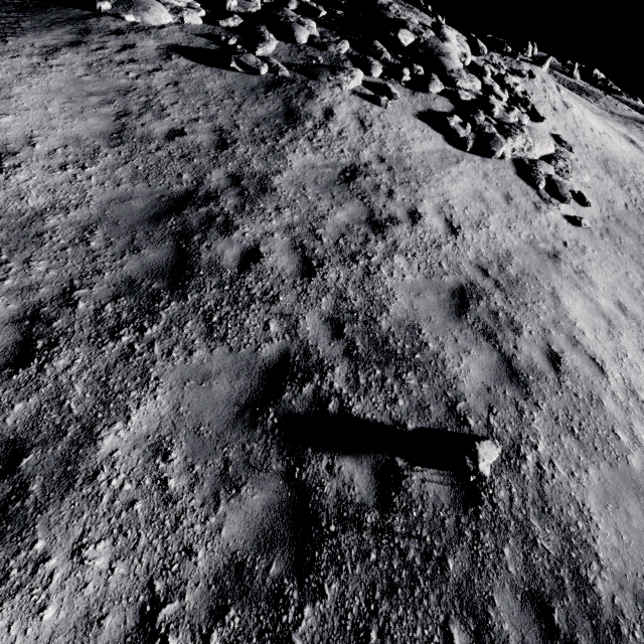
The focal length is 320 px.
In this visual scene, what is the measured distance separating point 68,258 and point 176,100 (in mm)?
5548

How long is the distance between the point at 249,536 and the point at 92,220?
5625 mm

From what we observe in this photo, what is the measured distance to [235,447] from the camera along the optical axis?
3883 millimetres

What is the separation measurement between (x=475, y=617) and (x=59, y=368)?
548cm

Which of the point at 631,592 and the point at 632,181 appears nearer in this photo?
the point at 631,592

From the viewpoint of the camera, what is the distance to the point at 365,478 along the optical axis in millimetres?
3967

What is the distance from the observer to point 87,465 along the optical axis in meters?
3.39

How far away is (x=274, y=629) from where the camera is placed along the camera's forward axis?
302 cm

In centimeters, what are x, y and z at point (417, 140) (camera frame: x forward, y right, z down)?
(984, 291, -555)

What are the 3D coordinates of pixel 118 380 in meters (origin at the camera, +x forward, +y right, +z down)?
(4.05, -2.56, 0.74)

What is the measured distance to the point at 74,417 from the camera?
368 centimetres

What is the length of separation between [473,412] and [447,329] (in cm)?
154

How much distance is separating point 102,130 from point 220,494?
25.6 feet

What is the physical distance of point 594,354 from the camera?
20.9 ft

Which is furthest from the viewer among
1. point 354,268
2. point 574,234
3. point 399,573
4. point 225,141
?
point 574,234

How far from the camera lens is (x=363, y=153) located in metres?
8.71

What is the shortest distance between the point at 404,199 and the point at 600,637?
7837mm

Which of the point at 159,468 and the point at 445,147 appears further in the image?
the point at 445,147

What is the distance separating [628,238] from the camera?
10.9 metres

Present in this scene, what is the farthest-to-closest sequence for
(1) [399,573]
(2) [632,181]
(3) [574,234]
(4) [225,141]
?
1. (2) [632,181]
2. (3) [574,234]
3. (4) [225,141]
4. (1) [399,573]

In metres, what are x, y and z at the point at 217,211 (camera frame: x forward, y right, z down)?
(6.27, -2.03, -2.15)

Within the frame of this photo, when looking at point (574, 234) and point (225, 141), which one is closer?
point (225, 141)

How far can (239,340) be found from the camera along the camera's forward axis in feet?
15.6
